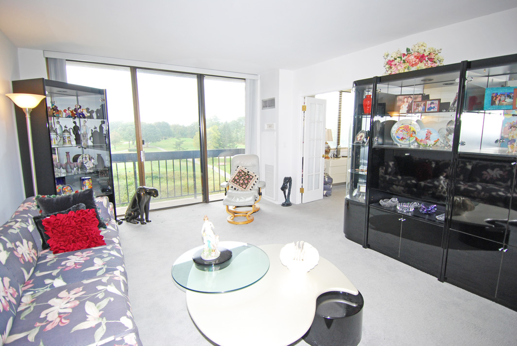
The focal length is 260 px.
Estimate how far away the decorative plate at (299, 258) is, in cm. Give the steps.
Opposite edges: (279, 256), (319, 256)
True size ≈ 31.2 cm
Size in pixels = 319 − 279 = 40 px
Depth = focal length × true size ÷ size in pixels = 260 × 31.2 ÷ 40 = 202.8 cm
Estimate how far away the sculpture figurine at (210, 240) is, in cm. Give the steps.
Opposite edges: (206, 215), (206, 260)
True size ≈ 35.3 cm
Size in pixels = 260 − 215 = 45 px
Depth = focal length × true size ÷ size in pixels = 260 × 35.3 ÷ 45 = 204.0 cm
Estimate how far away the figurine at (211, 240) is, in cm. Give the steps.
Opposite edges: (206, 215), (206, 260)
True size ≈ 35.2 cm
Size in pixels = 260 − 215 = 45 px
Depth = focal length × true size ÷ size in pixels = 260 × 35.2 ÷ 45 = 203.4 cm
